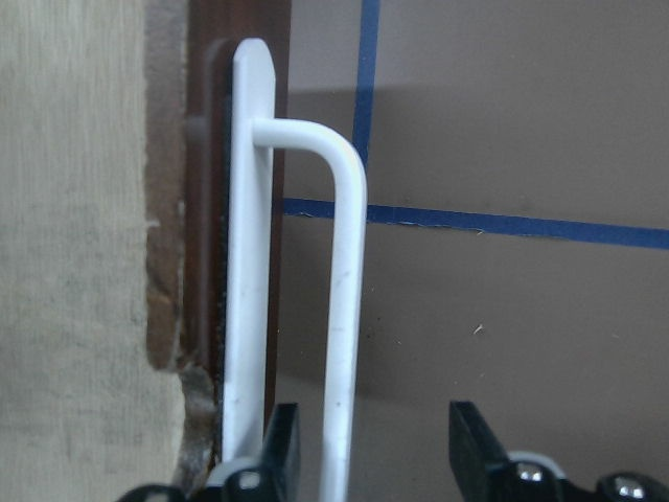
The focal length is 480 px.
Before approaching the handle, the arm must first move 3.3 cm to the left and 9.4 cm up.
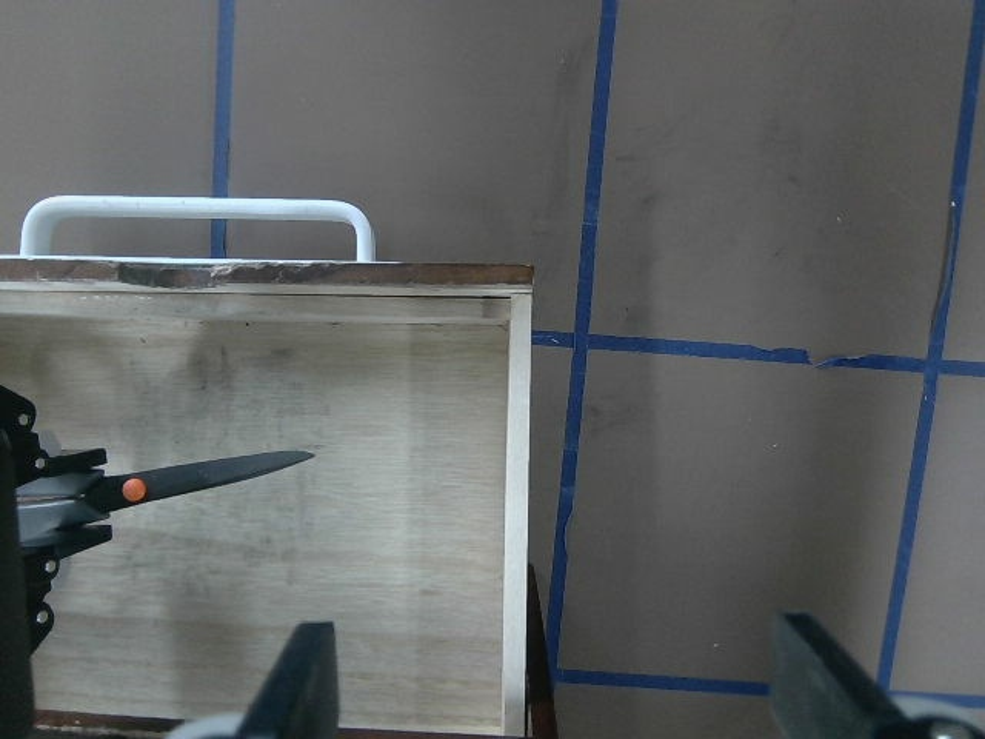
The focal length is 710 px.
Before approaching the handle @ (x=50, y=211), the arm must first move 22.4 cm to the left and 11.7 cm up.
